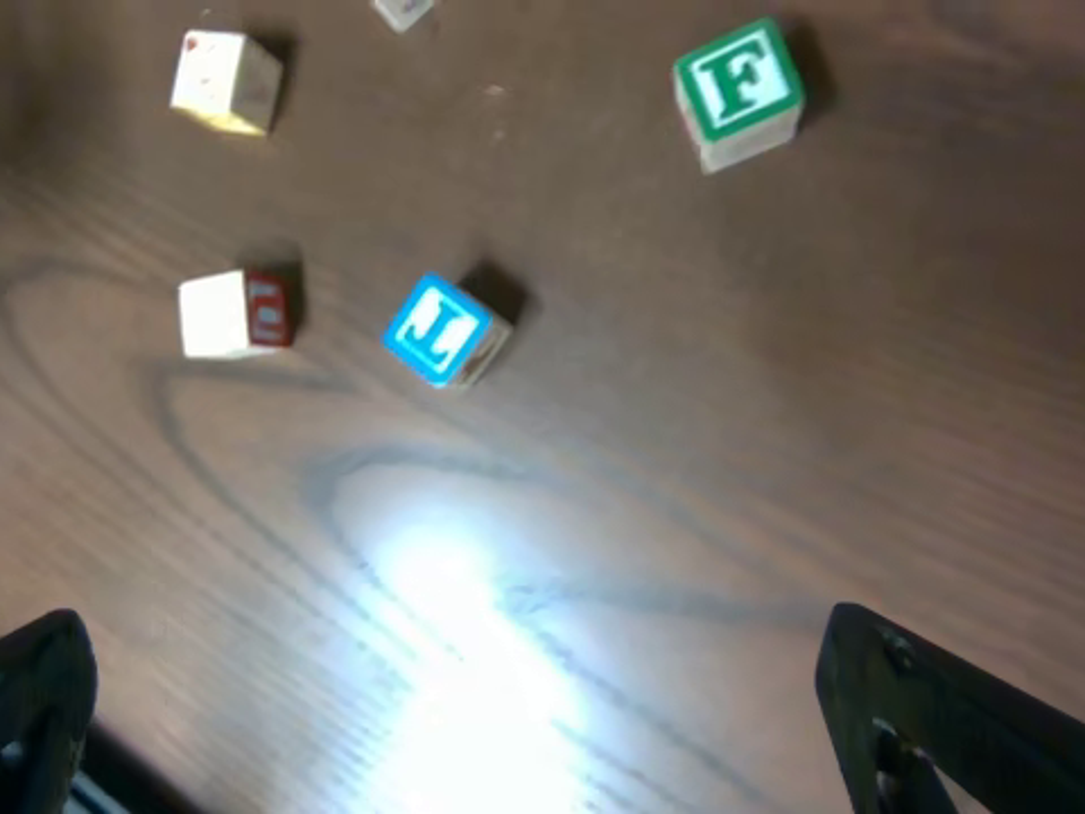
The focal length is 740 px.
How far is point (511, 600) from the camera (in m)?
0.274
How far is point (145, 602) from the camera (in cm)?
33.5
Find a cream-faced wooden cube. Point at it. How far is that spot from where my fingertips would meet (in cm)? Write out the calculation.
Where the fingertips would meet: at (438, 673), depth ≈ 9.5 cm
Cream-faced wooden cube: at (229, 71), depth ≈ 28.5 cm
Forward = object depth − fingertip depth = 28.5 − 9.5 = 19.0 cm
Right of the fingertips ≈ -8.2 cm
Down from the fingertips ≈ -16.5 cm
Total distance = √(forward² + right² + down²) = √(19.0² + (-8.2)² + (-16.5)²) = 26.5 cm
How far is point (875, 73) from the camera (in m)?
0.233
